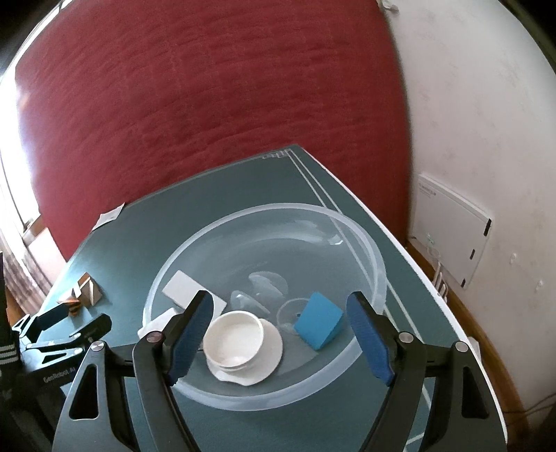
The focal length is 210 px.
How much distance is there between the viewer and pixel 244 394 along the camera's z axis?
0.127 meters

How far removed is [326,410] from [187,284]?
164 millimetres

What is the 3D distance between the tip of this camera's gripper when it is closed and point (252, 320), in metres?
0.043

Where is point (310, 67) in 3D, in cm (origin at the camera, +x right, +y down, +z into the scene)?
(9.9, -51.7, 50.5)

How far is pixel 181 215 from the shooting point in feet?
1.341

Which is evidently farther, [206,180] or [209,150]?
[209,150]

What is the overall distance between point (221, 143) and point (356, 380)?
2.143 ft

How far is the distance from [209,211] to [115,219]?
0.426 metres

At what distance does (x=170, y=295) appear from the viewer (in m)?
0.181

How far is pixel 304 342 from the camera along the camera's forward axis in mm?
154

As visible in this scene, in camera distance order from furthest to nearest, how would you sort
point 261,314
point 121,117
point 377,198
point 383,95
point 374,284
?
point 377,198, point 383,95, point 121,117, point 261,314, point 374,284

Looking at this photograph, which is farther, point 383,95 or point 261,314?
point 383,95

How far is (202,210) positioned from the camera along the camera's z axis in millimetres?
398

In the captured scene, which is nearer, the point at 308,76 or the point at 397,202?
the point at 308,76

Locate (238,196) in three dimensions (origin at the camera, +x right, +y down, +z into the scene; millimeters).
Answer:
(-77, -76, 403)

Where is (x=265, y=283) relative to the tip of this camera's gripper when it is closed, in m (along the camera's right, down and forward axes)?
(-0.014, 0.010, 0.084)

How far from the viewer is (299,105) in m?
0.567

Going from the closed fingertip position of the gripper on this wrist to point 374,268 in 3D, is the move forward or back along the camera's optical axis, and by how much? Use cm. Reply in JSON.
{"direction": "forward", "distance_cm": 2.7}

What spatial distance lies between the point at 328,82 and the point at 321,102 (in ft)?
0.247

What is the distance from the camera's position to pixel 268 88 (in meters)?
0.529

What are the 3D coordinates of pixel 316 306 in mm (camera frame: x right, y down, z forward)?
(29, 52, 154)

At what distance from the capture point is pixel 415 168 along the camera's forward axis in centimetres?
74.1

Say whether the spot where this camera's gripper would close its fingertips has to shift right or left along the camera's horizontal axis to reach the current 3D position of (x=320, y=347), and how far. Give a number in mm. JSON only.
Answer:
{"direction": "right", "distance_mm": 30}

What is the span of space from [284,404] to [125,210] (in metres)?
0.724

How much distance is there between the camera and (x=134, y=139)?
52.7 centimetres

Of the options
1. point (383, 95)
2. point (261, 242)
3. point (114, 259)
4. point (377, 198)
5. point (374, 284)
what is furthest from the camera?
point (377, 198)

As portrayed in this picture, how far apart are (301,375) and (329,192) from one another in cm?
26.9
